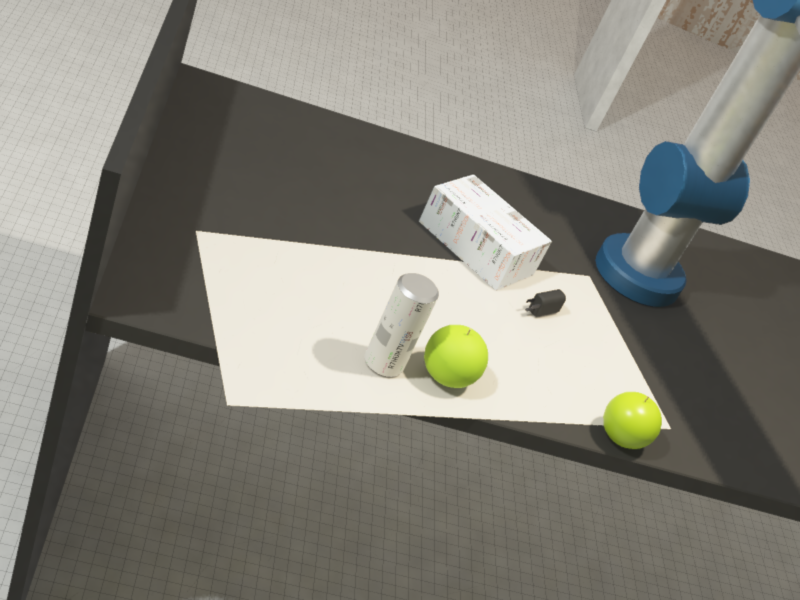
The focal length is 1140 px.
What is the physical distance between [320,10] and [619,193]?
1144 millimetres

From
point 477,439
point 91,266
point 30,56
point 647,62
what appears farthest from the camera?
point 647,62

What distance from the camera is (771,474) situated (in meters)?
1.54

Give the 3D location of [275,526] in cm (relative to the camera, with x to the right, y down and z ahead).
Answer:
(-22.7, 41.3, 208.3)

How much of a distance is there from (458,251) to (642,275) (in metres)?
0.30

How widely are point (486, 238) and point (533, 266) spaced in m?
0.10

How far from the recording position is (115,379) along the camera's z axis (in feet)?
7.28

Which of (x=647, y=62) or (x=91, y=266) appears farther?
(x=647, y=62)

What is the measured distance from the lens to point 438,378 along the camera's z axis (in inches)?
55.98

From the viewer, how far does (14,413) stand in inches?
81.60

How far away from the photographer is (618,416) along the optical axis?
1.44m

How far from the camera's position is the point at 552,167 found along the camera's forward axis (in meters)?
3.47

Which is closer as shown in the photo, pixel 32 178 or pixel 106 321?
pixel 106 321

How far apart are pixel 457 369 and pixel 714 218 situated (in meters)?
0.52

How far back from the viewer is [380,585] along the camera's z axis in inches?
81.26

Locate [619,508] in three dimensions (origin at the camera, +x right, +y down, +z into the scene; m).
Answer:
(0.468, 0.444, 2.433)

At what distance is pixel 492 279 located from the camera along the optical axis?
1643 mm
